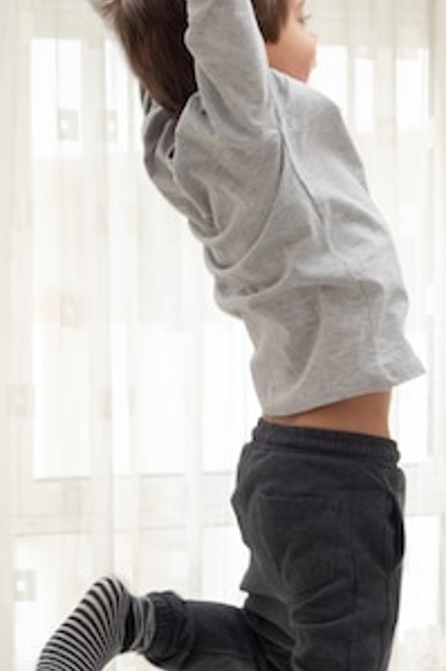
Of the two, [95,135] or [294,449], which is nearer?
[294,449]

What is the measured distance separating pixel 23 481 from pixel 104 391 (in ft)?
0.76

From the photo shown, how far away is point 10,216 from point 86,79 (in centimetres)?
30

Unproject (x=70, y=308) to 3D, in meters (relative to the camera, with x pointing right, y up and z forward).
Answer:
(-0.29, 0.05, 3.32)

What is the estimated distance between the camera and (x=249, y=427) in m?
3.40

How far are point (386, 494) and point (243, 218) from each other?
388mm

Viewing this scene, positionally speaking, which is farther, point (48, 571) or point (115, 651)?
point (48, 571)

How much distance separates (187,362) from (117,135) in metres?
0.46

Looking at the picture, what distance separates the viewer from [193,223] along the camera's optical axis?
7.43ft

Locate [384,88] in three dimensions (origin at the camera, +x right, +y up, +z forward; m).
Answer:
(0.33, 0.50, 3.49)

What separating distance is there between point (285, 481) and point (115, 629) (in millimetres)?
288

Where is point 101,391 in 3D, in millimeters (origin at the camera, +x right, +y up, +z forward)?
(-233, -108, 3299)

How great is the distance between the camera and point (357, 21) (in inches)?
137

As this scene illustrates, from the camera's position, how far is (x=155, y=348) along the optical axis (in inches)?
133

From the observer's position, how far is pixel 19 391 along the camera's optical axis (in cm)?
327

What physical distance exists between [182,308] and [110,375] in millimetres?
199

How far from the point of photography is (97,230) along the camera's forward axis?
130 inches

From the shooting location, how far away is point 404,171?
3.53 m

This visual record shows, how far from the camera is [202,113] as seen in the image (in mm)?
2109

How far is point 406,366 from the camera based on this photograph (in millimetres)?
2156

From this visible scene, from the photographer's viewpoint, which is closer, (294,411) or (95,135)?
(294,411)
